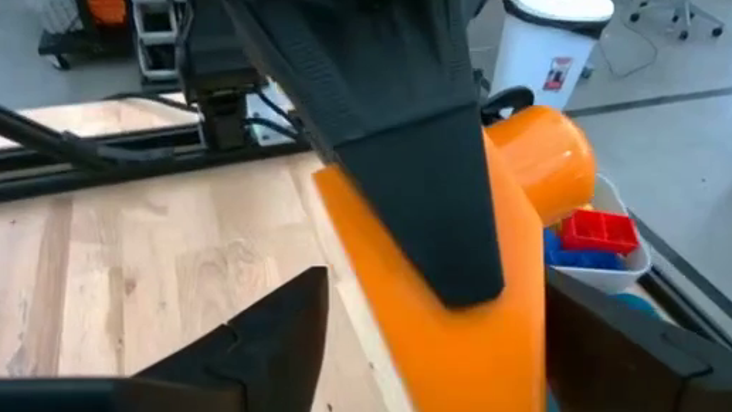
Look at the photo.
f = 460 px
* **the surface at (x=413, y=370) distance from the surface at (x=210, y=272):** 40.0 cm.
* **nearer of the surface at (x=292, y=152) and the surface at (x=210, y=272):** The surface at (x=210, y=272).
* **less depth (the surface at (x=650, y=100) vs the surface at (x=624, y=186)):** The surface at (x=624, y=186).
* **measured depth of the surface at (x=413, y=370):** 8.2 cm.
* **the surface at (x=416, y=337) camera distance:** 8.4 cm.
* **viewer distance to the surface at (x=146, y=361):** 37.6 cm.
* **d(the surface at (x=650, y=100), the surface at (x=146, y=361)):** 297.5 cm.
